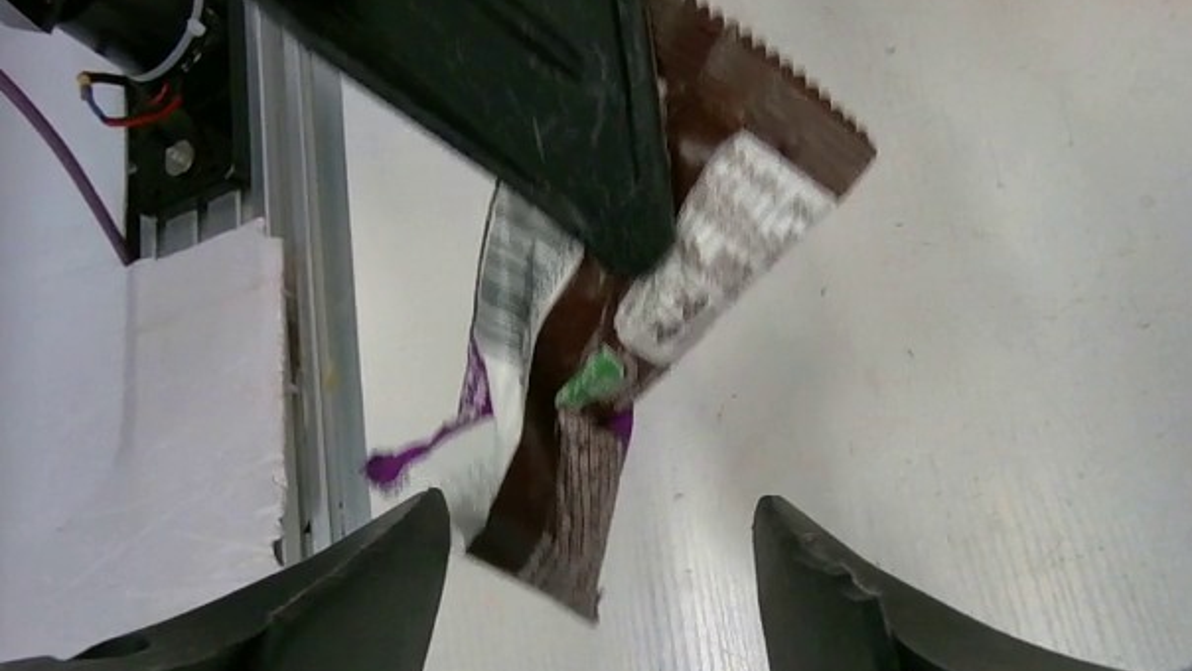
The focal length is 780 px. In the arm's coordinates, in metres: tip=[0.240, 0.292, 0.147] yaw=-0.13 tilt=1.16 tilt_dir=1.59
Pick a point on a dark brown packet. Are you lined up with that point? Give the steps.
Dark brown packet: at (549, 516)
Where the gripper would land if lowered straight down: (615, 520)
Offset right in the picture ≈ -0.011 m
Offset up in the picture ≈ 0.000 m
Picture right, in the arm's axes = (cos(yaw), sin(yaw)) = (cos(-0.13), sin(-0.13)) = (0.992, -0.130)
Picture up, in the arm's axes = (-sin(yaw), cos(yaw)) = (0.130, 0.992)
Move = offset right * picture right + offset up * picture up = -0.011 * (0.992, -0.130) + 0.000 * (0.130, 0.992) = (-0.011, 0.001) m
New position = tip + move = (0.240, 0.292) + (-0.011, 0.001) = (0.229, 0.293) m
Distance to move = sqrt((-0.011)^2 + 0.001^2) = 0.011 m
Lined up (within 0.02 m)? 0.011 < 0.02, so yes
